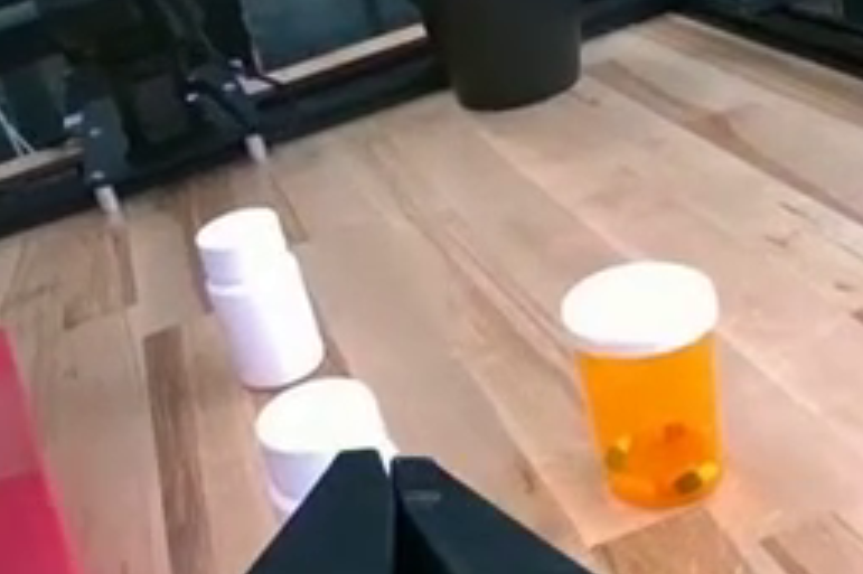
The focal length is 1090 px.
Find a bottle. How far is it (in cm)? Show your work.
Location: (253, 270)
Edge pixels: (217, 314), (302, 282)
Span in pixels = √((302 − 217)² + (314 − 282)²) = 91 px
Physical span ≈ 3.8 cm
Distance = focal length × physical span ÷ span in pixels = 1090 × 3.8 ÷ 91 = 45.5 cm
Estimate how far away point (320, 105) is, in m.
0.77
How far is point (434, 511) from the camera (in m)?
0.09
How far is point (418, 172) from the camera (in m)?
0.64
